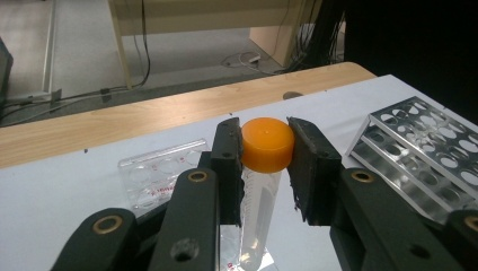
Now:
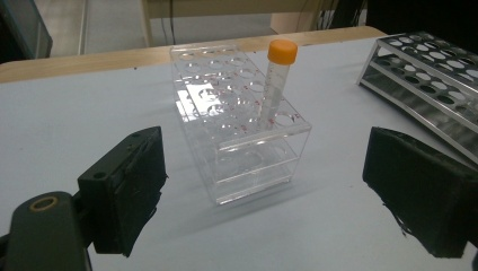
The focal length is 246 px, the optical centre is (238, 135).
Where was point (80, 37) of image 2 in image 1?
[46, 53]
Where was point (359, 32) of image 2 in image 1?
[341, 70]
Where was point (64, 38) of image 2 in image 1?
[28, 54]
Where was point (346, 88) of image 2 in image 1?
hidden
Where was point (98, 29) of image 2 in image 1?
[67, 43]
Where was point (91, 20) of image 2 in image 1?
[59, 33]
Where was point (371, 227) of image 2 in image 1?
out of view
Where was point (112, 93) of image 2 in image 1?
[52, 196]
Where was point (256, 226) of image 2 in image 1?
out of view
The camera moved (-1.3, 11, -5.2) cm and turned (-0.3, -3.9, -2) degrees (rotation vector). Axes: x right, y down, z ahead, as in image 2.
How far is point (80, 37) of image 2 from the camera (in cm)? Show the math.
Match in image 1: (46, 53)
Lens distortion: small
Without the rotation = (46, 53) rotated by (0.3, 3.9, 2) degrees = (74, 49)
Shift in y = 49 - 37 = 12 px
Pixels from centre = 49 - 135 = -86 px
Depth = (focal length * move down - pixels from centre * move ahead) / shift = (246 * 11 - (-86) * (-5.2)) / 12 = (2706 - 447.2) / 12 = 2258.8 / 12 = 188.2 cm
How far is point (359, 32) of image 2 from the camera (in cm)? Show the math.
Match in image 1: (341, 70)
Lens distortion: small
Without the rotation = (341, 70) rotated by (0.3, 3.9, 2) degrees = (364, 71)
Shift in y = 71 - 32 = 39 px
Pixels from centre = 71 - 135 = -64 px
Depth = (focal length * move down - pixels from centre * move ahead) / shift = (246 * 11 - (-64) * (-5.2)) / 39 = (2706 - 332.8) / 39 = 2373.2 / 39 = 60.9 cm
